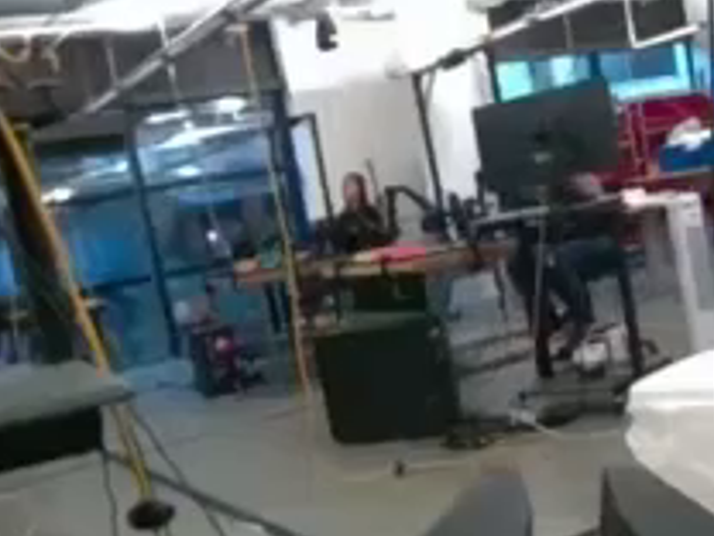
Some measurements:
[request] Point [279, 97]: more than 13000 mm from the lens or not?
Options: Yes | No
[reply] No
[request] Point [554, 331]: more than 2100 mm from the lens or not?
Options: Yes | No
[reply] Yes
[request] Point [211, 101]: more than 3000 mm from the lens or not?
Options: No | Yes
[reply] Yes
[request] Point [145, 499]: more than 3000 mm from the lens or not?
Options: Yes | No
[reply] No
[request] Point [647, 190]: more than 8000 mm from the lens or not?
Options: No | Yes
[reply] No
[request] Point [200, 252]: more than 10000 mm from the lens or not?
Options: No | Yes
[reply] No
